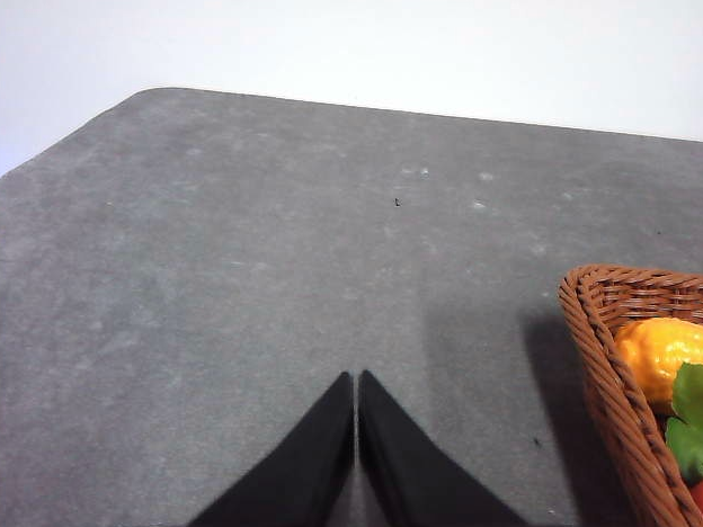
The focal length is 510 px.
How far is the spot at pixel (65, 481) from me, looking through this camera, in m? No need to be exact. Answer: 0.23
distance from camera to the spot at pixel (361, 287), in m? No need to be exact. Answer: 0.36
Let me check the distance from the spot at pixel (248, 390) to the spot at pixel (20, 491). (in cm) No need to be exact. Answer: 11
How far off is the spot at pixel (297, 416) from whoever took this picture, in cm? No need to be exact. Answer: 27
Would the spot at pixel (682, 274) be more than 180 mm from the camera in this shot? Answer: yep
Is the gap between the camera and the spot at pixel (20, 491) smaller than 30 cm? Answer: yep
